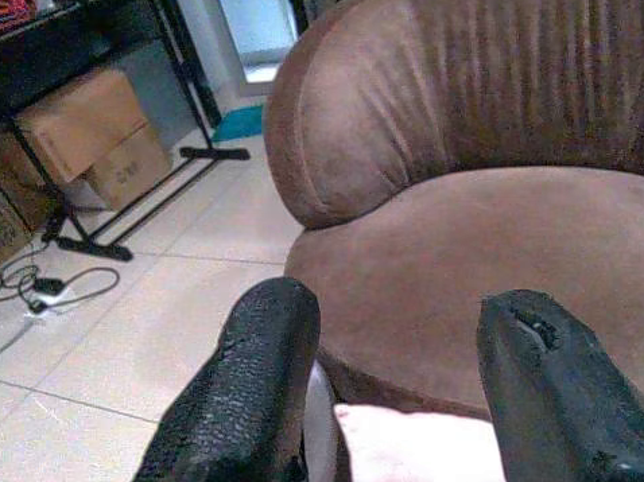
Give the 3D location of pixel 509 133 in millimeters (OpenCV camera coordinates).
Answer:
(330, -187, 955)

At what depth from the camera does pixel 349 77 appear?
0.92m

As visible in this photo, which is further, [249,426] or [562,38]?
[562,38]

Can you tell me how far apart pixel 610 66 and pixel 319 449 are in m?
0.73

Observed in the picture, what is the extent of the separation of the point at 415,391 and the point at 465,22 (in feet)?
2.04

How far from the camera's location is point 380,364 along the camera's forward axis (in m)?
0.71

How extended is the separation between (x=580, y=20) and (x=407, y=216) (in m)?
0.41

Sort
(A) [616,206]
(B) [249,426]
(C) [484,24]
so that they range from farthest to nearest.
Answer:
(C) [484,24] → (A) [616,206] → (B) [249,426]

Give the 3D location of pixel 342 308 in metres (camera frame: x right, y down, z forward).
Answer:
(0.031, 0.097, 0.779)

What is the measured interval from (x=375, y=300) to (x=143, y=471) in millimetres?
708

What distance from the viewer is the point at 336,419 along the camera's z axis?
774 mm

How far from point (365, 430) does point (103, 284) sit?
51.02 inches

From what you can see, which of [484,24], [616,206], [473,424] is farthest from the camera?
[484,24]

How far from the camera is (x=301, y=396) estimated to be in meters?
0.08

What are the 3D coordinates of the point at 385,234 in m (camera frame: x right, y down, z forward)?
(0.103, -0.009, 0.877)

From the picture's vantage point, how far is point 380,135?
3.146ft

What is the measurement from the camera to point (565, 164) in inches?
37.10

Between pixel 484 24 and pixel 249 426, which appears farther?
pixel 484 24

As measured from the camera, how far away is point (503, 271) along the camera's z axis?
2.370 feet

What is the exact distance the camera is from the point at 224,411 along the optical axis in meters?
0.06

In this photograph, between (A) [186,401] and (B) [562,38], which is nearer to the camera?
(A) [186,401]

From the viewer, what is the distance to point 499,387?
0.293 ft
